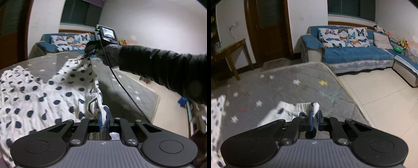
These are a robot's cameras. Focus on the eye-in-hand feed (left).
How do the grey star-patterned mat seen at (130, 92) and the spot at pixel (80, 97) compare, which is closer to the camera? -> the spot at pixel (80, 97)
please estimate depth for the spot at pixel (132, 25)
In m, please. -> approx. 2.498m
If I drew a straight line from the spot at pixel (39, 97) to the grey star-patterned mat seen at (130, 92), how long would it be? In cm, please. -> approx. 32.3cm
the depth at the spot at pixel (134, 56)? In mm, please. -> approx. 279mm
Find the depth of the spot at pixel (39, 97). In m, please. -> approx. 0.234m
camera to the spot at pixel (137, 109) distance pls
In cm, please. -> approx. 29.4cm
